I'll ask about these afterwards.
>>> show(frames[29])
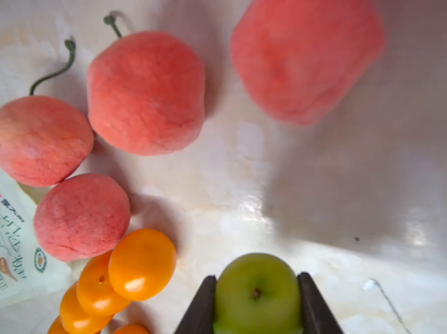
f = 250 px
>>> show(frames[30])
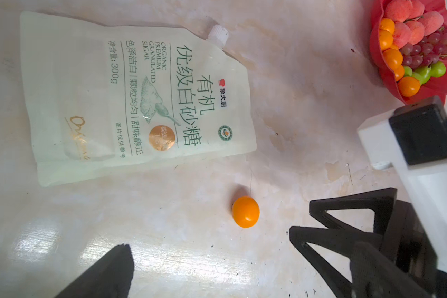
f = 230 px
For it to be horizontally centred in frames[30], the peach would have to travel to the left.
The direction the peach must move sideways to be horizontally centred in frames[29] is right.
